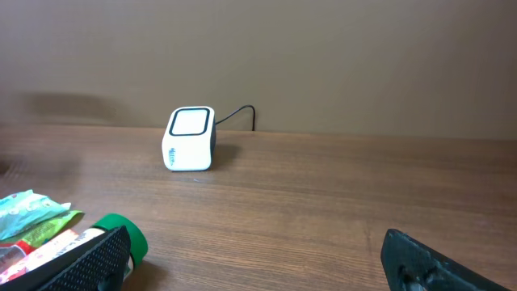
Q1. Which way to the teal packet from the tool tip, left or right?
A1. Going by the photo, left.

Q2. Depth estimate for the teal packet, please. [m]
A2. Roughly 0.351 m.

